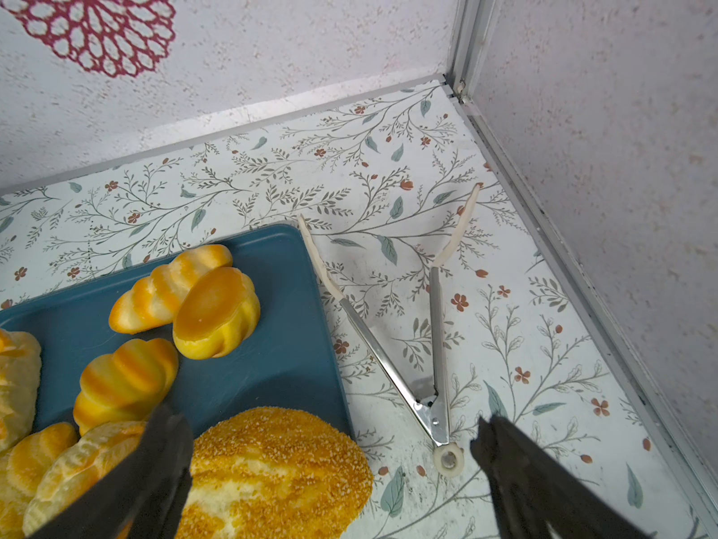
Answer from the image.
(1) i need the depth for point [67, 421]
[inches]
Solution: 10.8
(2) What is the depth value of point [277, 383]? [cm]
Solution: 28.1
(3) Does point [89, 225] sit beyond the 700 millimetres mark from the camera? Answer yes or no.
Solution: No
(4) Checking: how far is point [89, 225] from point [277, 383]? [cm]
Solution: 33.6
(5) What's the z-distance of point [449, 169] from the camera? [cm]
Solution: 38.4
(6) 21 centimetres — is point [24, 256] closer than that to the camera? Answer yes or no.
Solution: No
